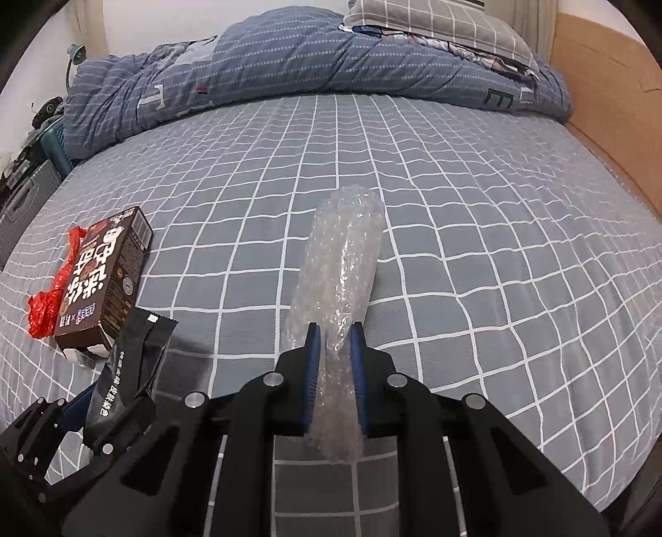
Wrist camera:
What depth would a depth sensor at the camera report for the bed at (455, 207)? 26.3 cm
which of the quilt at (290, 70) and the bubble wrap at (339, 269) does the camera see from farther away the quilt
Which is nearer to us in this shot, point (205, 224) or point (525, 334)? point (525, 334)
